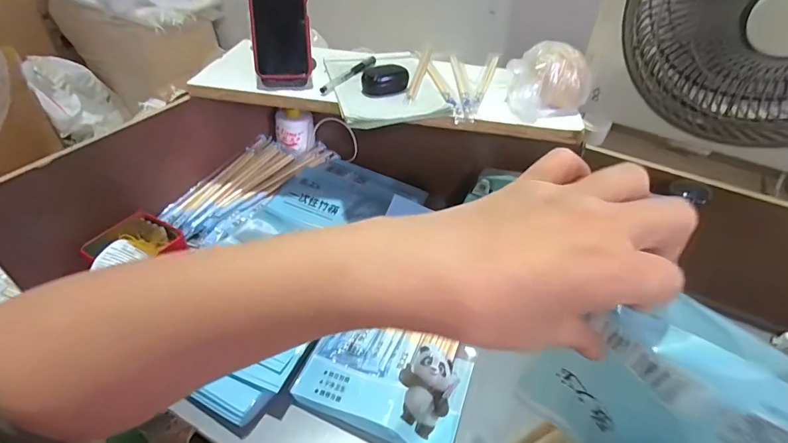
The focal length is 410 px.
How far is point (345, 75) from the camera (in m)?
0.620
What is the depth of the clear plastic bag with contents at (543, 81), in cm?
56.1
